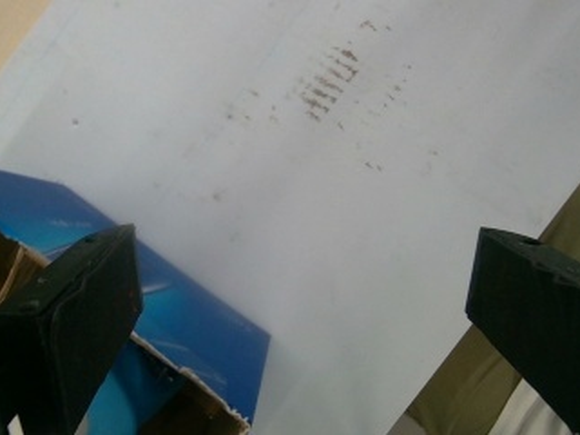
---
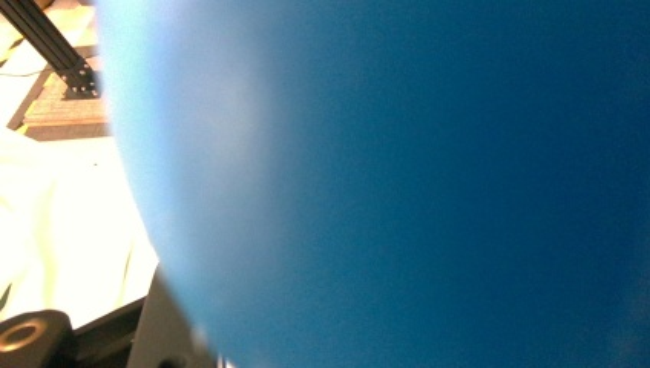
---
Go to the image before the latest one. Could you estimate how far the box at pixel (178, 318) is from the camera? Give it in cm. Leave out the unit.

26.3

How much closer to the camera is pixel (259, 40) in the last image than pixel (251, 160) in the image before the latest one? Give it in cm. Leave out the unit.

32.1

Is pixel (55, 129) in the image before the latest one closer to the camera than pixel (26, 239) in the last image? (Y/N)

N

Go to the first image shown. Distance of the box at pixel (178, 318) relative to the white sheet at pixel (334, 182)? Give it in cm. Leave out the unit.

18.6

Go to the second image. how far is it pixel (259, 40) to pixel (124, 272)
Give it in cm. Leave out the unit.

37.3

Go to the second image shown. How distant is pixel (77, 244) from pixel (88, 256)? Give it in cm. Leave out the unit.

1.7

